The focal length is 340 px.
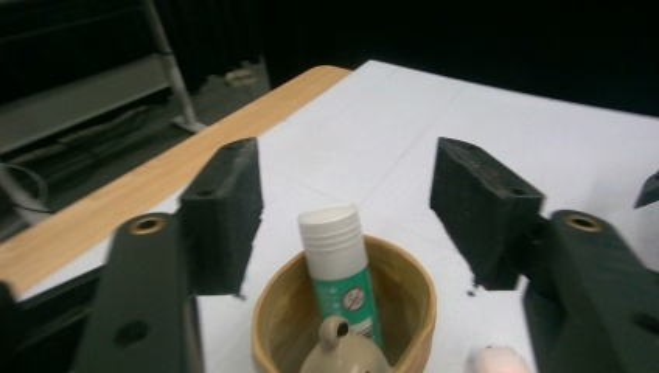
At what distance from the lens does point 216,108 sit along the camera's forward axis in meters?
1.911

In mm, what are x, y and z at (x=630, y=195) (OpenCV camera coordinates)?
(251, 7, 279)

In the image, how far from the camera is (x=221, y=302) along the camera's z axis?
8.77 inches

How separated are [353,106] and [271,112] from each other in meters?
0.112

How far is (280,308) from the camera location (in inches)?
5.76

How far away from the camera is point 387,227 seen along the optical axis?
26.5 centimetres

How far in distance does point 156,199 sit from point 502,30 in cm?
65.7

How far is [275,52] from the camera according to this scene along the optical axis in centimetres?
131.5

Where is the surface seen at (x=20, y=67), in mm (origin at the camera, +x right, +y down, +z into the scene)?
(-1090, -421, 1183)

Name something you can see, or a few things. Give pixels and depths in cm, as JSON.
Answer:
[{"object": "tan cup", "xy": [412, 303], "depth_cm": 15.4}]

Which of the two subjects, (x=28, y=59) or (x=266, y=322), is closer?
(x=266, y=322)

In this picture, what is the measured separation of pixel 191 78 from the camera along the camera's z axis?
6.483 ft

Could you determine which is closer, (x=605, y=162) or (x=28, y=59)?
(x=605, y=162)

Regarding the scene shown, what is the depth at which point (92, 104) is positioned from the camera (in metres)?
1.406

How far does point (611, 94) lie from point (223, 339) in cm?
68.0

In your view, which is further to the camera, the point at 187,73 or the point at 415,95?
the point at 187,73

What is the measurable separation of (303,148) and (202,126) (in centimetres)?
155.4

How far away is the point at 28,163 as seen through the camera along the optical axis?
62.99 inches
